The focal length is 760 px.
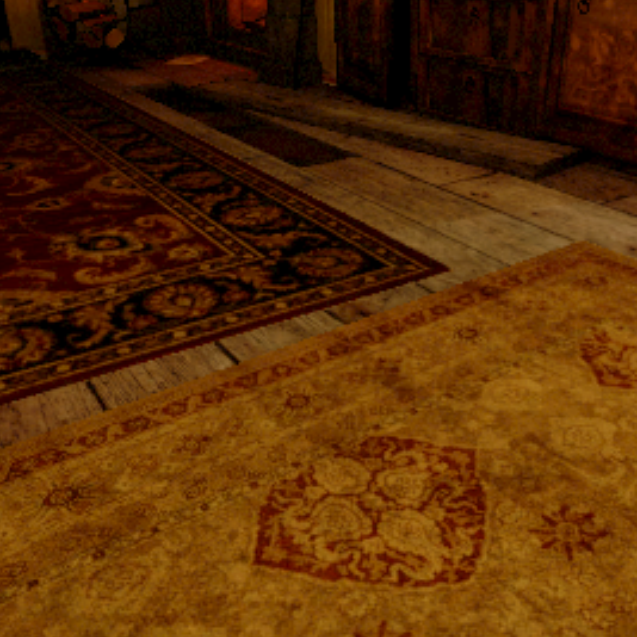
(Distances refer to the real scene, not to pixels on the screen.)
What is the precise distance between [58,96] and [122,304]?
2333 millimetres

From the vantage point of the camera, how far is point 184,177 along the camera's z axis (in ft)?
7.77

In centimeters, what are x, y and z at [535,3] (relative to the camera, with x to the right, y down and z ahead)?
(70, -100, 246)

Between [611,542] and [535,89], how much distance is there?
1960 millimetres

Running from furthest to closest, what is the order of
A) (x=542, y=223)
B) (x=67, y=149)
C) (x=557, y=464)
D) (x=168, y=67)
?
(x=168, y=67) → (x=67, y=149) → (x=542, y=223) → (x=557, y=464)

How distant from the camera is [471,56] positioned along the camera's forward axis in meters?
2.77

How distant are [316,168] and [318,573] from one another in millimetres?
1741

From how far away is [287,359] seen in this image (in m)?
1.36

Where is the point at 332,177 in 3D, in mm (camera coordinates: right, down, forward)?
(46, -429, 2361)

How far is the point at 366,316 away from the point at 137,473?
24.2 inches

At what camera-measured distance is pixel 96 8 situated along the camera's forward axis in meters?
4.40

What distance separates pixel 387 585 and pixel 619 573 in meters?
0.27

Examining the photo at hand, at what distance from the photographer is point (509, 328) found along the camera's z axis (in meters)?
1.43

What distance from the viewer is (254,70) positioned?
13.4 feet

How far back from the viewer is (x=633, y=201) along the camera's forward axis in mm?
2086

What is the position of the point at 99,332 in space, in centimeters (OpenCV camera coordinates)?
(-42, 3, 148)

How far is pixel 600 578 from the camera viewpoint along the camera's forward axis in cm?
88

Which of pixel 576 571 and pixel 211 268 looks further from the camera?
pixel 211 268

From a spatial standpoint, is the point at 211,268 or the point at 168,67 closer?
the point at 211,268

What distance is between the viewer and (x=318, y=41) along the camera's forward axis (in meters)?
3.67

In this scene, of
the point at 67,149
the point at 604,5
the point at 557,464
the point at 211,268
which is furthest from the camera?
the point at 67,149

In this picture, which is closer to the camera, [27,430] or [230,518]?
[230,518]

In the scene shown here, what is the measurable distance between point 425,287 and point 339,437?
59 centimetres
